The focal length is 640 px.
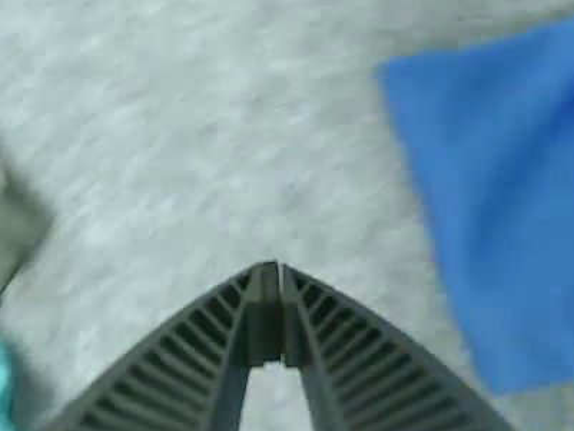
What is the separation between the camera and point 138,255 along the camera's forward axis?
308 mm

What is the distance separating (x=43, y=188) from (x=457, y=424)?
271 mm

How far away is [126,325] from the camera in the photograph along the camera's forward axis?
1.008ft

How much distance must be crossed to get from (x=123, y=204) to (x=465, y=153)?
0.524 ft

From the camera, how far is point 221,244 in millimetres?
303

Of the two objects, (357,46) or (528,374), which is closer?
(528,374)

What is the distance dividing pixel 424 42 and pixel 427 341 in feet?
0.447

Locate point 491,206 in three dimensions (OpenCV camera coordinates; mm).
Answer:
(87, -4, 272)

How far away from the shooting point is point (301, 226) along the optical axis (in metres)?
0.298

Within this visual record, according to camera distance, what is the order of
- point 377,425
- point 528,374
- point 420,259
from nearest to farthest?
point 377,425
point 528,374
point 420,259

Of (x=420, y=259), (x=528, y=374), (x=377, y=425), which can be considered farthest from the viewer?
(x=420, y=259)

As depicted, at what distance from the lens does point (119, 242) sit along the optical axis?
30.9 centimetres

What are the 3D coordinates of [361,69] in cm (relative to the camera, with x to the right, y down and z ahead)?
(3.5, -6.8, 29.7)

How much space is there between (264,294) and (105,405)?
0.037 m

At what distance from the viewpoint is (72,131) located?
1.033 feet

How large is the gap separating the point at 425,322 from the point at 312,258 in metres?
0.058

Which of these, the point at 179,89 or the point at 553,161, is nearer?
the point at 553,161

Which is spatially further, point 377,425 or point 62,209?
point 62,209

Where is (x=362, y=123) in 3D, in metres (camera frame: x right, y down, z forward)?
(0.035, -0.042, 0.296)

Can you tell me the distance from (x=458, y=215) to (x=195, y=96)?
0.134m

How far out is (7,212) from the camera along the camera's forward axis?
30.0cm

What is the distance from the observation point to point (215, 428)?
0.096 m

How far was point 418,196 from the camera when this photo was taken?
11.44 inches
